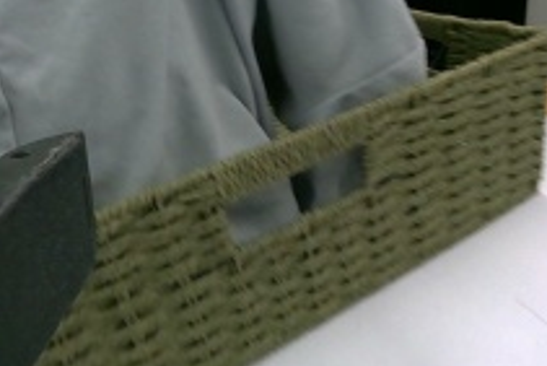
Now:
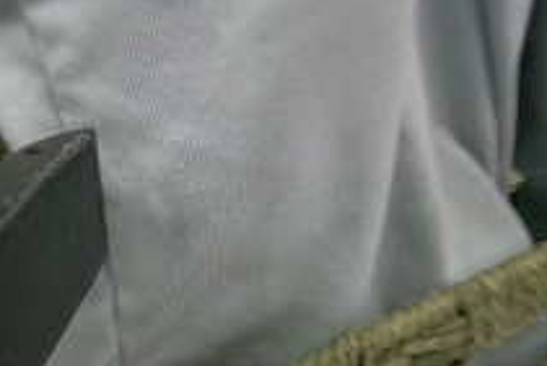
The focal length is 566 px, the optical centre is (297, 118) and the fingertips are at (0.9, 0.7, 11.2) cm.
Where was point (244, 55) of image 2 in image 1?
[79, 23]
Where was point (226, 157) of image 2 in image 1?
[72, 71]
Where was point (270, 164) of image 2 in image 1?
[95, 77]
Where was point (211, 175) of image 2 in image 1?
[65, 81]
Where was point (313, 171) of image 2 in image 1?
[118, 86]
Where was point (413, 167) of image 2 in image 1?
[191, 98]
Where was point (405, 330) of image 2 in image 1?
[178, 186]
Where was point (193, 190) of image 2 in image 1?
[56, 89]
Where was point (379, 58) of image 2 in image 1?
[147, 27]
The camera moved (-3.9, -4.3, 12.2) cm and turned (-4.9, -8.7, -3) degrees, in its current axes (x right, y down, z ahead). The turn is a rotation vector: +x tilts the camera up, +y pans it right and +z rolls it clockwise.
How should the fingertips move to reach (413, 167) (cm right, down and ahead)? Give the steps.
Same point in image 1: (191, 98)
Lens distortion: small
Corrected for the turn = (191, 98) rotated by (4.9, 8.7, 3) degrees = (280, 47)
Shift in x = 280 - 413 = -133 px
Pixels from centre = 280 - 297 = -17 px
Depth = (focal length * move right - pixels from centre * move ahead) / shift = (566 * (-3.9) - (-17) * 12.2) / (-133) = (-2207.4 - (-207.4)) / (-133) = -2000 / (-133) = 15.0 cm
Right of the camera = (x - centre x) * depth / focal length = (413 - 297) * 15.0 / 566 = 3.1 cm
Down from the camera = (y - centre y) * depth / focal length = (167 - 118) * 15.0 / 566 = 1.3 cm
From the fingertips = (right, down, depth) - fingertips = (3.1, 1.3, 15.0) - (0.9, 0.7, 11.2) = (2.2, 0.6, 3.8) cm
Would the fingertips close on that exact spot? no
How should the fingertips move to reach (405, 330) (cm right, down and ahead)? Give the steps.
Same point in image 1: (178, 186)
Lens distortion: small
Corrected for the turn = (178, 186) rotated by (4.9, 8.7, 3) degrees = (264, 132)
Shift in y = 132 - 330 = -198 px
Pixels from centre = 132 - 118 = 14 px
Depth = (focal length * move down - pixels from centre * move ahead) / shift = (566 * (-4.3) - 14 * 12.2) / (-198) = (-2433.8 - 170.8) / (-198) = -2604.6 / (-198) = 13.2 cm
Right of the camera = (x - centre x) * depth / focal length = (405 - 297) * 13.2 / 566 = 2.5 cm
Down from the camera = (y - centre y) * depth / focal length = (330 - 118) * 13.2 / 566 = 4.9 cm
From the fingertips = (right, down, depth) - fingertips = (2.5, 4.9, 13.2) - (0.9, 0.7, 11.2) = (1.6, 4.2, 2.0) cm
Would the fingertips close on that exact spot? no
